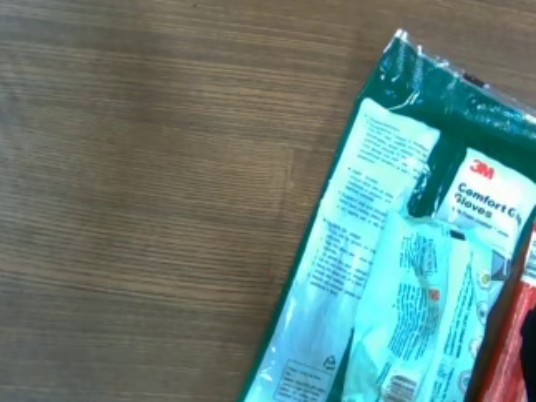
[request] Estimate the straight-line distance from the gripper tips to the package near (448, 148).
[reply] Looks like 265 mm.
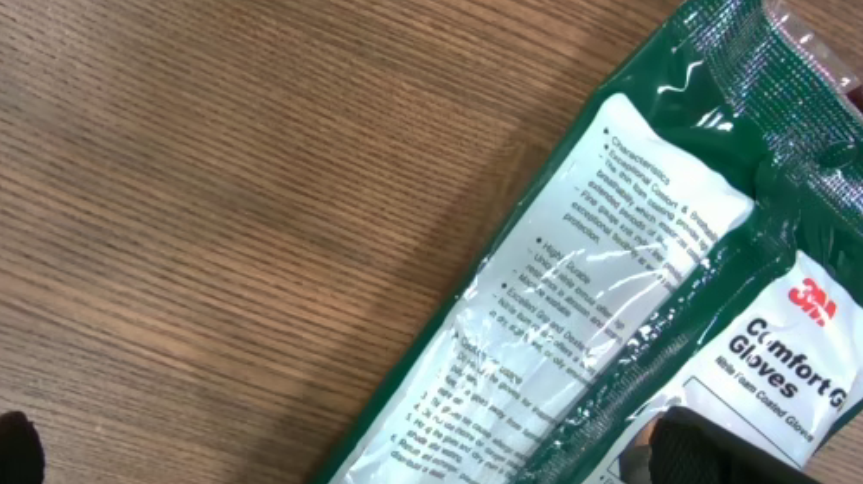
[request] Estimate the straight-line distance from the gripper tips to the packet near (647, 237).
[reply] Looks like 103 mm.
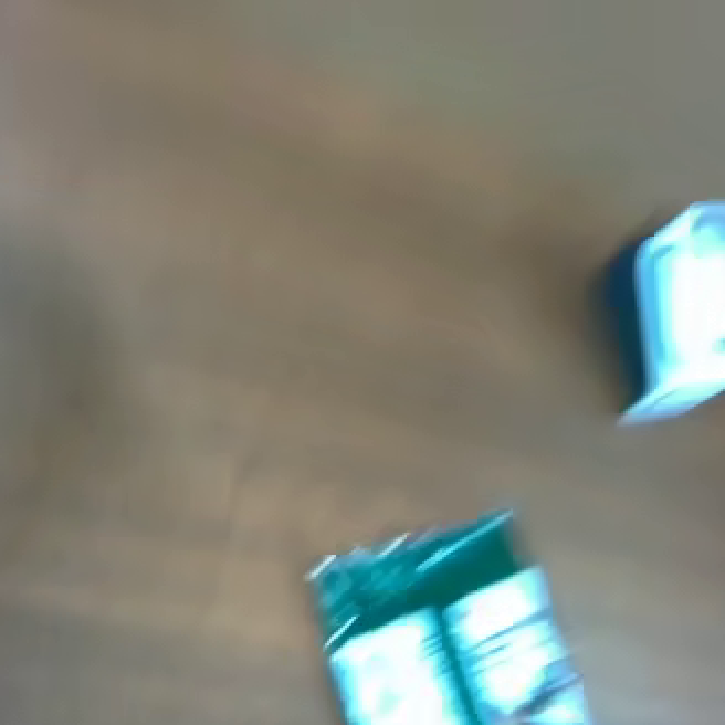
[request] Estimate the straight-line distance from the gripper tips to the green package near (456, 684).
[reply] Looks like 317 mm.
